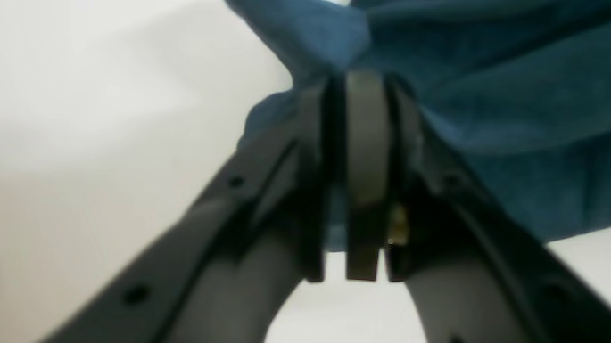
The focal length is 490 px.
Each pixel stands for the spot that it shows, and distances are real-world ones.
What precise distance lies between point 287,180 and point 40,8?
0.22 meters

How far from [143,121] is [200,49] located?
0.163ft

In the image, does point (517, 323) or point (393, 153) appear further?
point (393, 153)

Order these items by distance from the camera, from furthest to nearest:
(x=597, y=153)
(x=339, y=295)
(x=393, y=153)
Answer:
(x=339, y=295) > (x=597, y=153) > (x=393, y=153)

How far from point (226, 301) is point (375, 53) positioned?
11.8 cm

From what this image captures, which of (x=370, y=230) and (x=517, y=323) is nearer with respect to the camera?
(x=517, y=323)

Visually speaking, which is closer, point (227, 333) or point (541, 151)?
point (227, 333)

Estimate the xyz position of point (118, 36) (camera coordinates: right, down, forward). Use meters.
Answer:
(-0.087, -0.064, 0.232)

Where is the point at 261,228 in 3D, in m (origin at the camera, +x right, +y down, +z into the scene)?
(-0.007, 0.009, 0.079)

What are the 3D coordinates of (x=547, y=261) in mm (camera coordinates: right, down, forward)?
(33, 12, 64)

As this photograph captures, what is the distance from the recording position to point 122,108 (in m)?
0.24

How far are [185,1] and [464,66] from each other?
124 millimetres

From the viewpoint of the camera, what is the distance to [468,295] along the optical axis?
72 mm

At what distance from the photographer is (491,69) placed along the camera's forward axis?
0.15 meters

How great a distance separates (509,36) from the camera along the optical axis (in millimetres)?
148

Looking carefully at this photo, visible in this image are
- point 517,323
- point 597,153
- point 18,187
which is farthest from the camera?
point 18,187

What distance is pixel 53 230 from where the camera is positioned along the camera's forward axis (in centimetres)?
28.0

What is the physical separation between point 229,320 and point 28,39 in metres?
0.24

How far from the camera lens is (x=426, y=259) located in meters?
0.09

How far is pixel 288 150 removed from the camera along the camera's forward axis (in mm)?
90

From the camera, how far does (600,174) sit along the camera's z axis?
147 mm

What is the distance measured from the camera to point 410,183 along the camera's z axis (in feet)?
0.29
